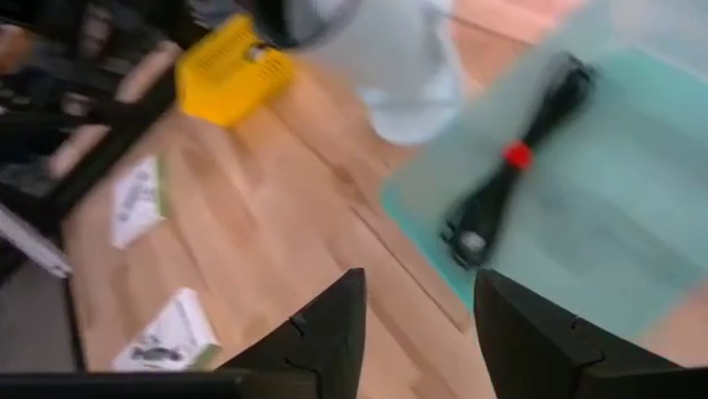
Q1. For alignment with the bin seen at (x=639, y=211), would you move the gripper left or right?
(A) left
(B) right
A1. (B) right

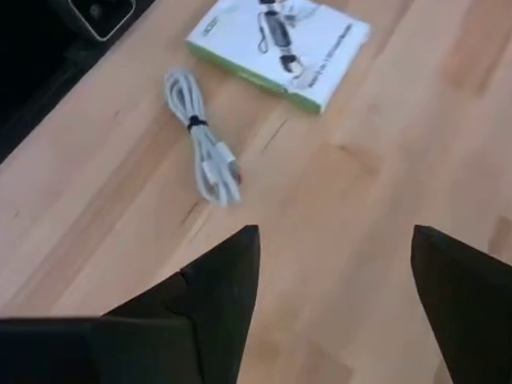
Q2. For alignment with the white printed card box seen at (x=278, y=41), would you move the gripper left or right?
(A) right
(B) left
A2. (B) left

